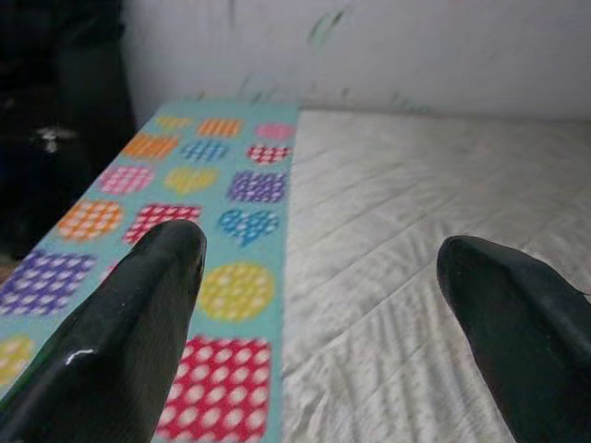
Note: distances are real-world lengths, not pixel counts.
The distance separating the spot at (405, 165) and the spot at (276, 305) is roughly 62.7 cm.
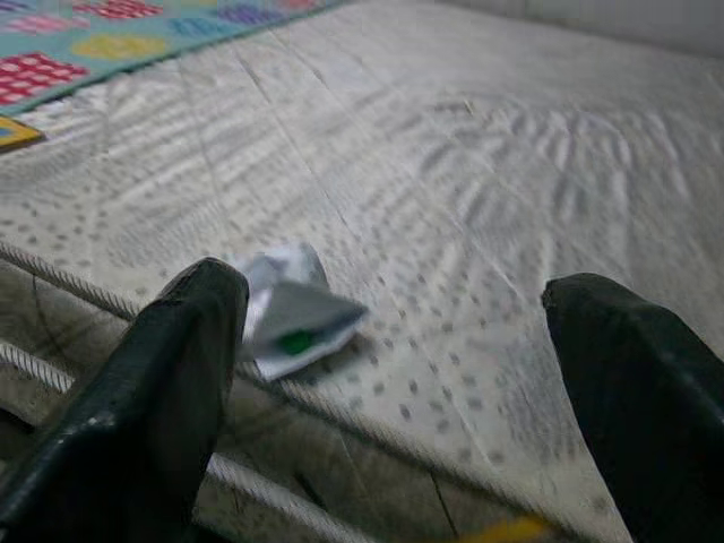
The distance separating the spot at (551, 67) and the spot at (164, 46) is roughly 73.3 cm.
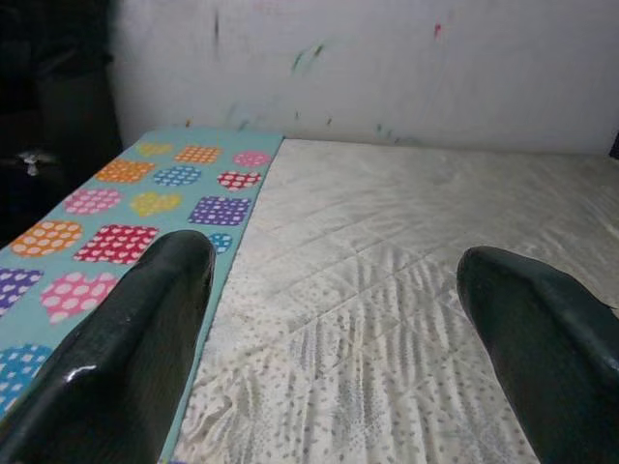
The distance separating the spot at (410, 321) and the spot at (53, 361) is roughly 66.5 cm.
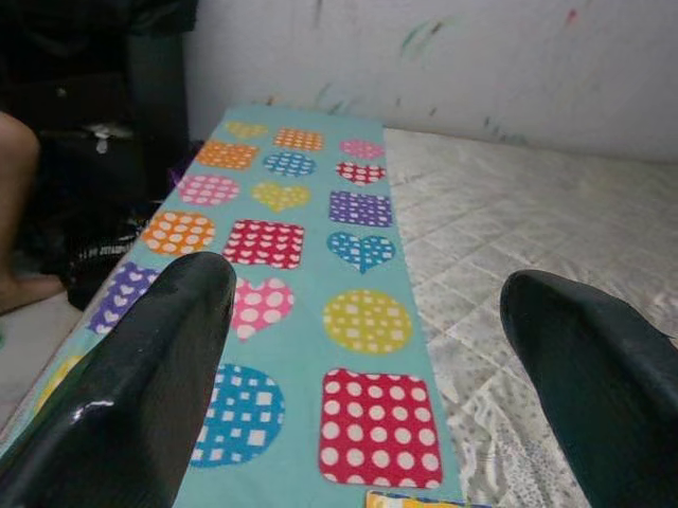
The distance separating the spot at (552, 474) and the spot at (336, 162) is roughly 82.3 cm.
